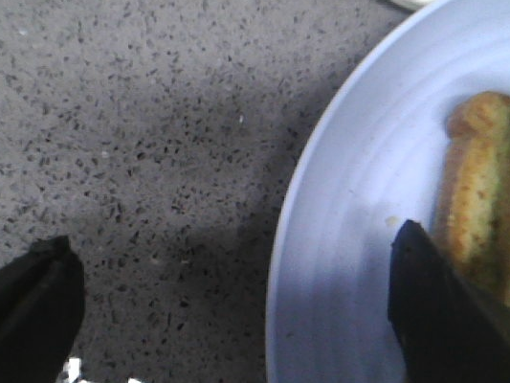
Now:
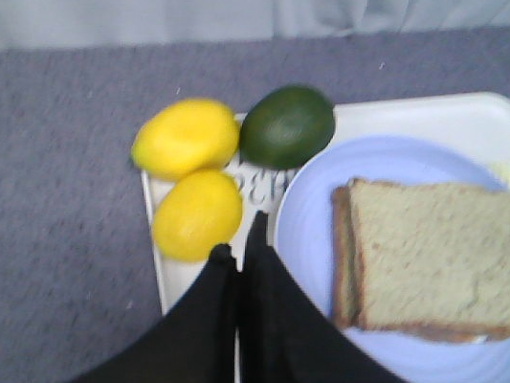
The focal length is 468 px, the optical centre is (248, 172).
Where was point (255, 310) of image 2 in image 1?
on the gripper
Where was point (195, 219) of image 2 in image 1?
out of view
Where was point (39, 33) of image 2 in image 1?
out of view
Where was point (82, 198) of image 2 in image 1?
out of view
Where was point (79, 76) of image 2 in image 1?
out of view
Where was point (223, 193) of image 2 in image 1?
out of view
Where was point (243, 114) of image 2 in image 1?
out of view
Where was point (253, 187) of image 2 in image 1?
out of view
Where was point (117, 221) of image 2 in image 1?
out of view
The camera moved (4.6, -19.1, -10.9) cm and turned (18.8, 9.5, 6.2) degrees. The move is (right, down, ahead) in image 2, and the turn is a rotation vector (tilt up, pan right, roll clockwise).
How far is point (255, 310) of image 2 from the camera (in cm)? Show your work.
Match in image 1: it moves with the camera, so can't triangulate
Estimated depth ≈ 9.6 cm
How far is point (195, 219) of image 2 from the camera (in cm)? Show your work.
Match in image 1: out of view, so can't triangulate
Estimated depth ≈ 32.1 cm
